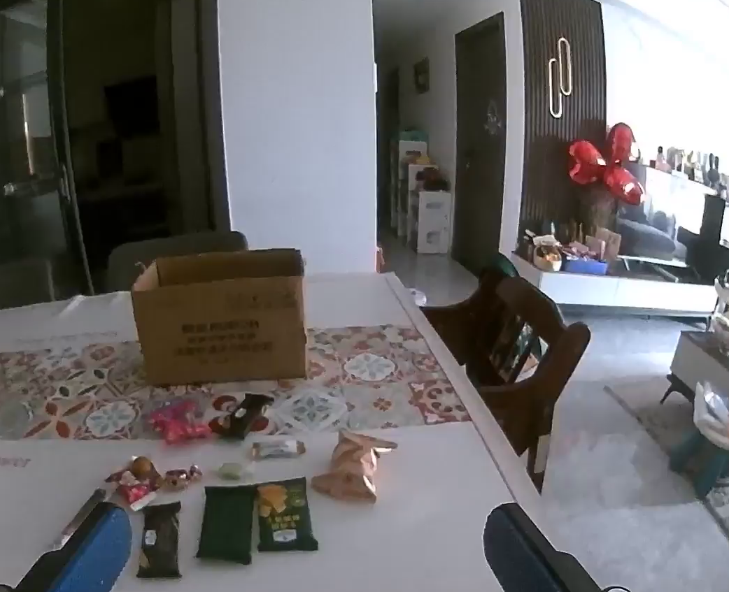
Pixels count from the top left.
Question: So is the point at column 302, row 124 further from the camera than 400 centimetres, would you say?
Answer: No

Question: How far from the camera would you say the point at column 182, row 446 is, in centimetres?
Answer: 43.6 centimetres

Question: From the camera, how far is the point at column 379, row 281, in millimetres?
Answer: 978 millimetres

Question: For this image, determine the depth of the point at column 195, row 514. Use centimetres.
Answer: 34.5 centimetres

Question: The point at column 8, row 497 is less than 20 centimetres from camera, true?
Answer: No

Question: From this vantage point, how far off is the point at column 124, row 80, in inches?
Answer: 60.6 inches

